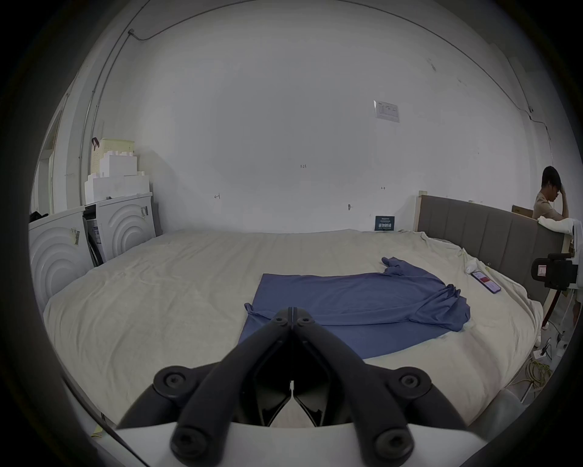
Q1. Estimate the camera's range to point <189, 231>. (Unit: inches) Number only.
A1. 46.1

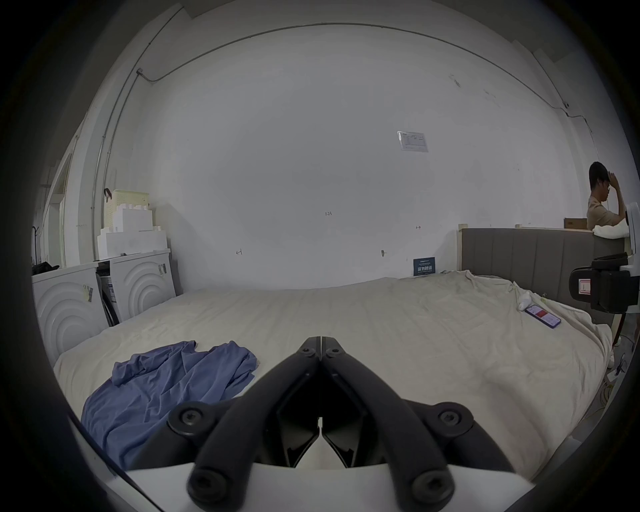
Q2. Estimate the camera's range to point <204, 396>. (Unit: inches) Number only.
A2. 10.4

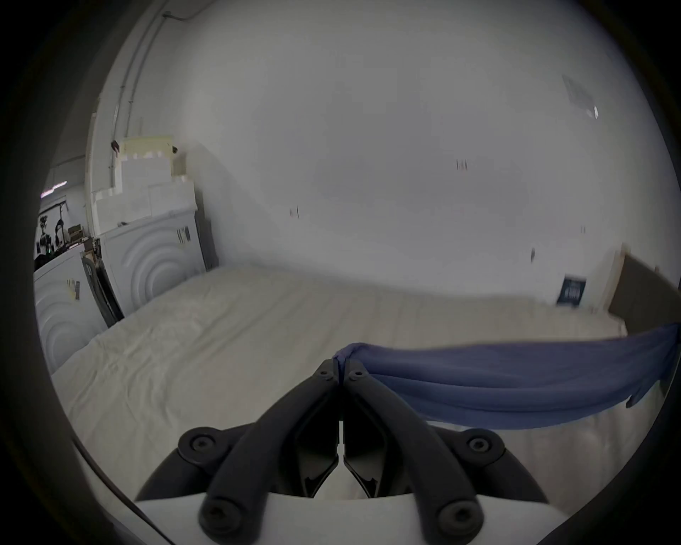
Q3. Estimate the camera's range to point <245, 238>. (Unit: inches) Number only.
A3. 38.2

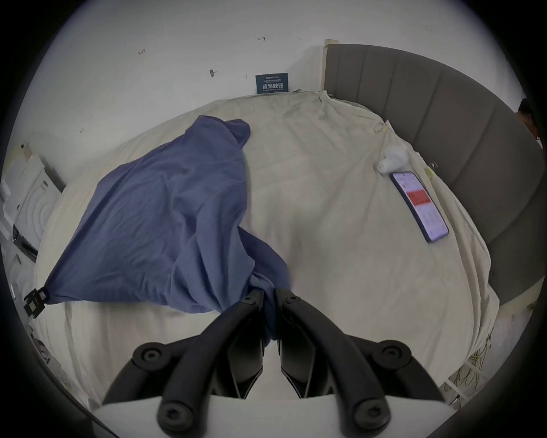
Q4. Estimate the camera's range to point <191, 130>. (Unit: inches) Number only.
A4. 12.7

